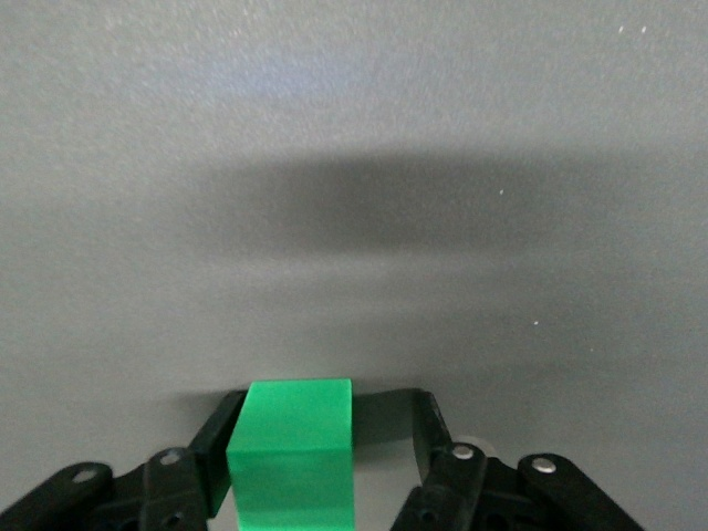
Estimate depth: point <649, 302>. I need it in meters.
0.136 meters.

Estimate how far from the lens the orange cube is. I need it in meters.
No orange cube in view.

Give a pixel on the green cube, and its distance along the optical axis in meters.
<294, 449>, 0.120 meters

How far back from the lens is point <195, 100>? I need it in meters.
0.116 meters.

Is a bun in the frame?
Nope.

